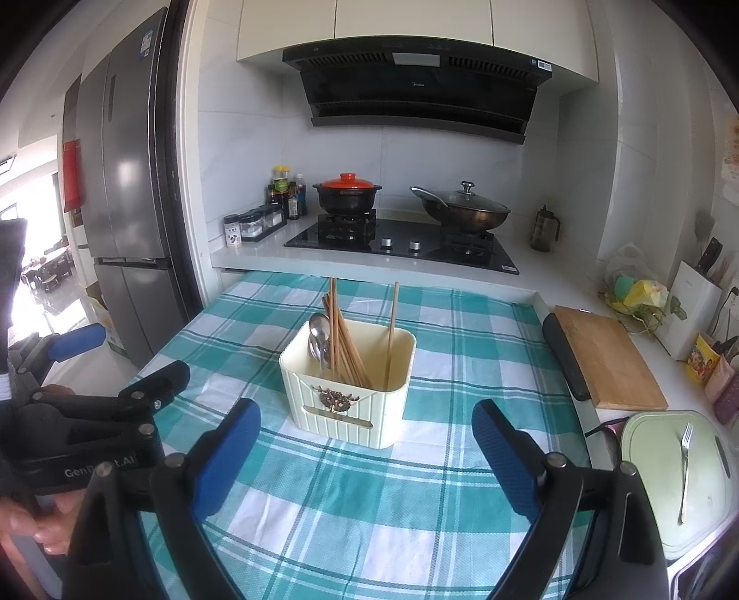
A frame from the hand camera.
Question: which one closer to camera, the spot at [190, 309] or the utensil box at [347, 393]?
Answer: utensil box at [347, 393]

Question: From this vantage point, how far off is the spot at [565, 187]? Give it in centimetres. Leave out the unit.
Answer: 82

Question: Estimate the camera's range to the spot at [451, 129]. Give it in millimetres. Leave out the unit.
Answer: 889

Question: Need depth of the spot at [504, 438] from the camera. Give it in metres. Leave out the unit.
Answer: 0.09

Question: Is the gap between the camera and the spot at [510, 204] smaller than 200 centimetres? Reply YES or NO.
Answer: YES

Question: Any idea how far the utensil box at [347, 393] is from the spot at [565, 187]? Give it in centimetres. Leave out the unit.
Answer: 113

